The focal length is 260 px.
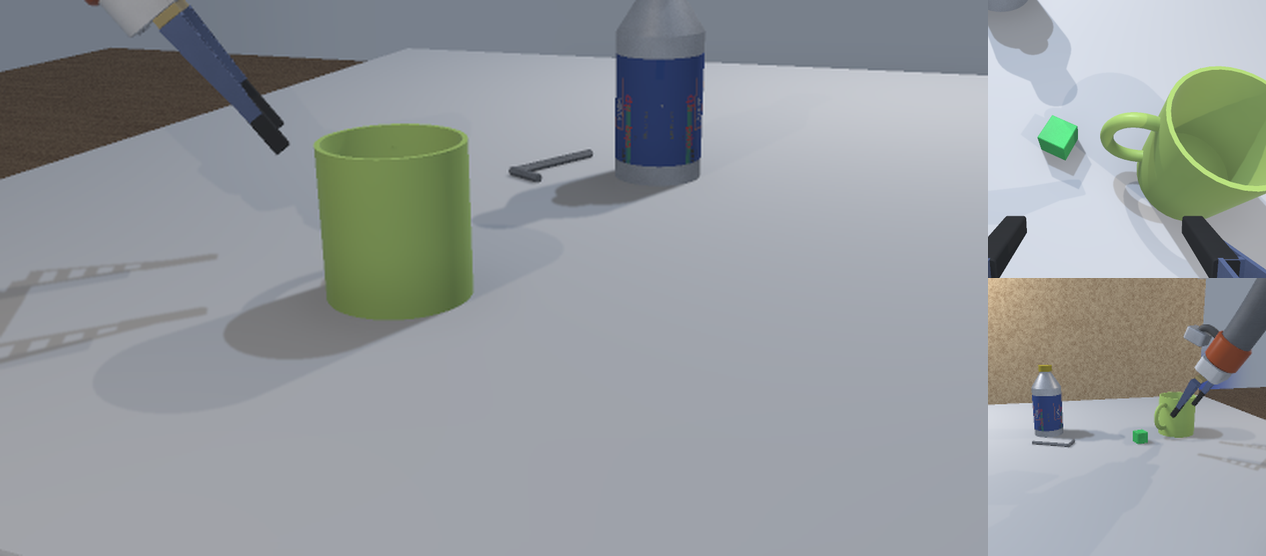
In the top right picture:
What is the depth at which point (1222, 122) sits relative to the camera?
221 millimetres

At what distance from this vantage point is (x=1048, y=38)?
29.0 centimetres

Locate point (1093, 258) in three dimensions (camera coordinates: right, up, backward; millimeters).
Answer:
(-26, -91, -192)

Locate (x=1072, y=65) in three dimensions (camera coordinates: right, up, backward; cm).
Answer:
(-6.0, 8.0, -27.6)

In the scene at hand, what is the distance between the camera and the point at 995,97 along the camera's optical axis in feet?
0.80

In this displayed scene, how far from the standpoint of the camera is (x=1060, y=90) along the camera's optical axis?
25.9cm

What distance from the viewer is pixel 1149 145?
189mm

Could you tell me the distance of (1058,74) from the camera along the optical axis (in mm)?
268

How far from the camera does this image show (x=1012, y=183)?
207mm

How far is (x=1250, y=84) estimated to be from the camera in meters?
0.18

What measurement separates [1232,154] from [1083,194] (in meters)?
0.13

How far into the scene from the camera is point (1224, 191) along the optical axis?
14.3 centimetres

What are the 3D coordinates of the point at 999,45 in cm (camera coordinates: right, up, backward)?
(-14.1, 10.2, -27.3)
